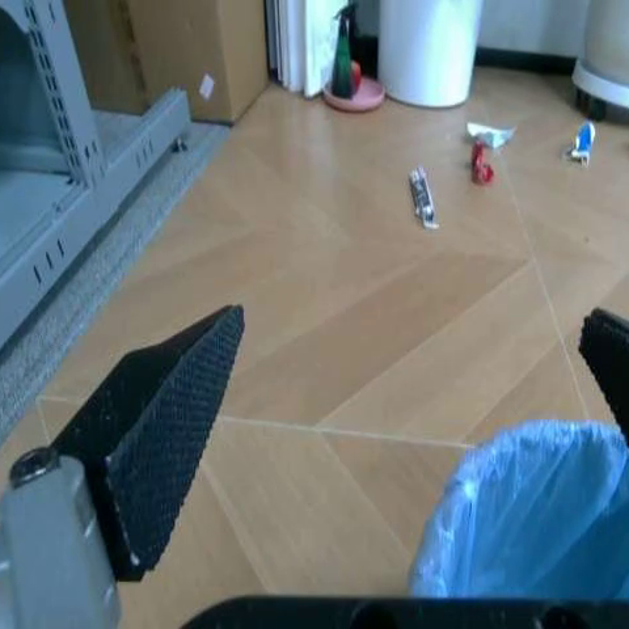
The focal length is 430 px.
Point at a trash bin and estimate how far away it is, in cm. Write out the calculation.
Pixel: (426, 36)
Edges: (379, 53), (473, 53)
Apparent size = 473 - 379 = 94 px
True size ≈ 32.0 cm
Distance = focal length × true size / apparent size = 430 × 32.0 / 94 = 146.4 cm
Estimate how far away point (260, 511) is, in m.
0.50
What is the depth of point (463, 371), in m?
0.67
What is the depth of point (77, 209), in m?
0.73
